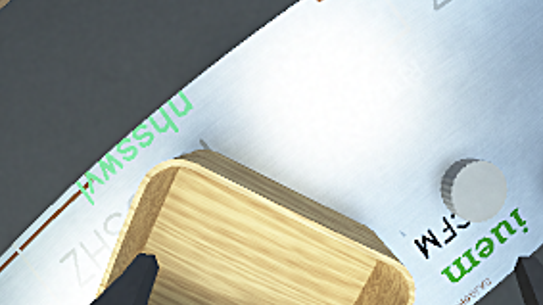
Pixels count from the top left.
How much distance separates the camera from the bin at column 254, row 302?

0.312 meters

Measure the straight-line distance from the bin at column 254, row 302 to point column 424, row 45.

0.218 meters

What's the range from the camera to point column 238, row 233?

0.309 meters

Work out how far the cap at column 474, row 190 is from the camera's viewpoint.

0.286 meters

